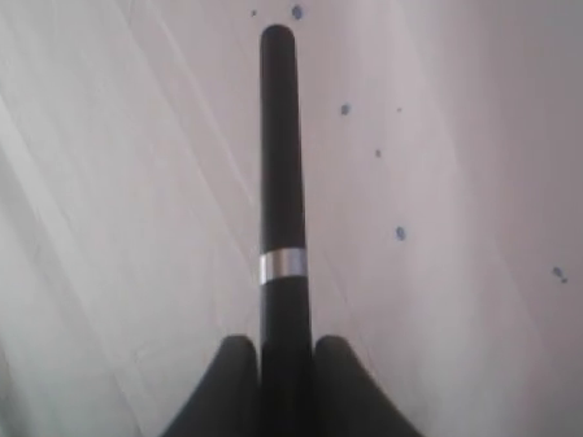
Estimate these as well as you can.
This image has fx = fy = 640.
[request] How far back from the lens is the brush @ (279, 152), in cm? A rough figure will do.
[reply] 14 cm.
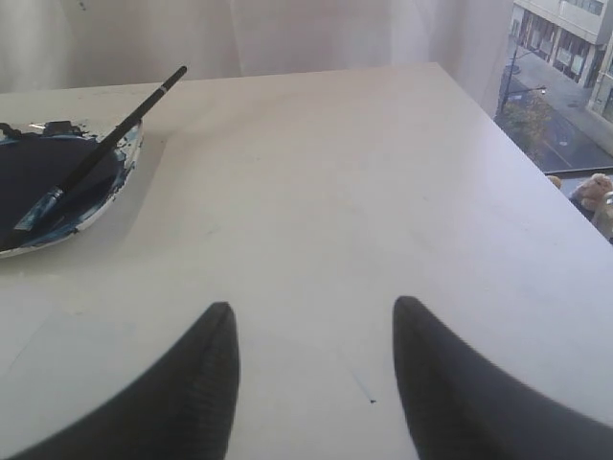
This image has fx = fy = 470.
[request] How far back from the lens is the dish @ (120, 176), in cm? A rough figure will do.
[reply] 45 cm.
